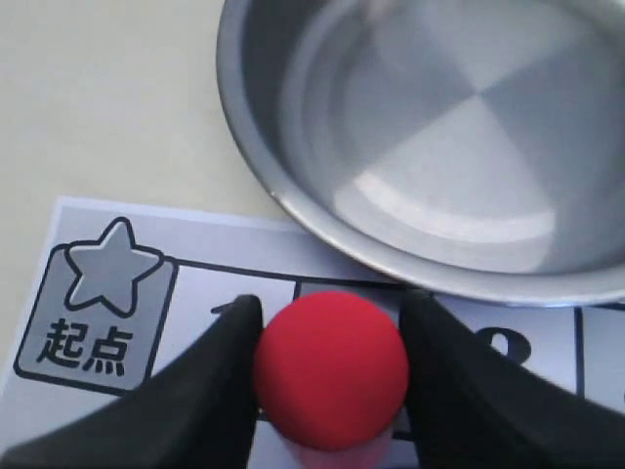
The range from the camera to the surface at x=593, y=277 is 11.6 cm.
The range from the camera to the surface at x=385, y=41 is 20.5 cm.
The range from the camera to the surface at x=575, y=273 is 11.8 cm.
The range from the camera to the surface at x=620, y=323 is 15.2 cm.
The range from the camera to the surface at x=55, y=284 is 18.7 cm.
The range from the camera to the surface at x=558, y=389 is 7.1 cm.
